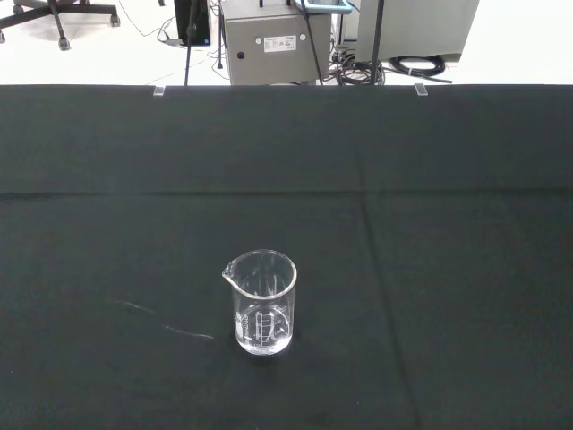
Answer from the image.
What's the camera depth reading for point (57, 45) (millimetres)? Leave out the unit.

2867

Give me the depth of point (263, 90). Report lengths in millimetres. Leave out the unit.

1048

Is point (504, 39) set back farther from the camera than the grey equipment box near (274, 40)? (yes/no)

no

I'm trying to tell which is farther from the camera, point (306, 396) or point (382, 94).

point (382, 94)

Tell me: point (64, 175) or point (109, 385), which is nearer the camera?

point (109, 385)

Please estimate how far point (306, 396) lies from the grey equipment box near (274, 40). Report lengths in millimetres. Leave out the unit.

1917

